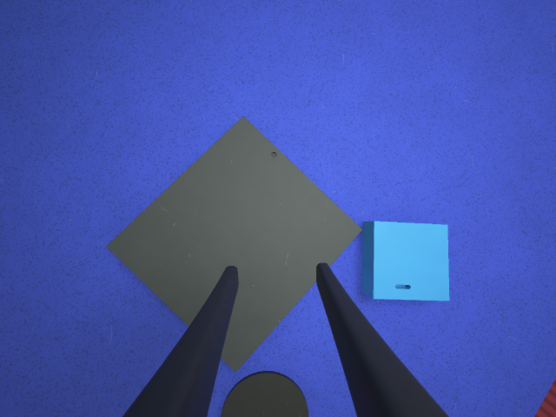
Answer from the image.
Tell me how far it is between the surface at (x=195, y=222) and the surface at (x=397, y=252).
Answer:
approx. 23.0cm
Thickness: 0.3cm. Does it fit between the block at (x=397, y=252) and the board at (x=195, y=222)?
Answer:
yes
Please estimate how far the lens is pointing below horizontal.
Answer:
approx. 84 deg
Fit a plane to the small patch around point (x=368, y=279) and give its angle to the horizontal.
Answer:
approx. 90 deg
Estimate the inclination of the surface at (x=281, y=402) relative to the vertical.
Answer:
approx. 90 deg
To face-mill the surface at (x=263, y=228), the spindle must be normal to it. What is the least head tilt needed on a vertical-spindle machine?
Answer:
approx. 0 deg
